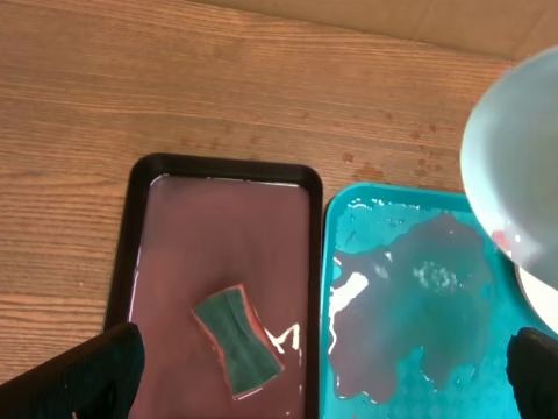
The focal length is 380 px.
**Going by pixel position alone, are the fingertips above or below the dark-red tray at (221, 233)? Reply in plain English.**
In the photo, the fingertips are below the dark-red tray at (221, 233).

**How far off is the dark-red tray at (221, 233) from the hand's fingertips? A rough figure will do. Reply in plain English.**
The straight-line distance between the gripper tips and the dark-red tray at (221, 233) is 313 mm.

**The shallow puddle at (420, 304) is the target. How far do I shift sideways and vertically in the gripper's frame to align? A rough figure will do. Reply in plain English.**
The alignment correction needed for the shallow puddle at (420, 304) in the gripper's own frame is 101 mm to the right and 197 mm down.

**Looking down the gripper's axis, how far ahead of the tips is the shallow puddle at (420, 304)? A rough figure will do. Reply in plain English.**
Along the gripper's pointing direction, the shallow puddle at (420, 304) lies ahead of the fingertips by 250 mm.

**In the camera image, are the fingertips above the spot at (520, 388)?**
Yes.

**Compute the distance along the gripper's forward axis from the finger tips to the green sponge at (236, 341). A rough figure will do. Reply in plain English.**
Looking down the gripper's axis, the fingertips are behind the green sponge at (236, 341) by 181 mm.

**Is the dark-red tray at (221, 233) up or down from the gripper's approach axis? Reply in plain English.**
To aim directly at the dark-red tray at (221, 233), the end effector must shift, in its own frame, down.

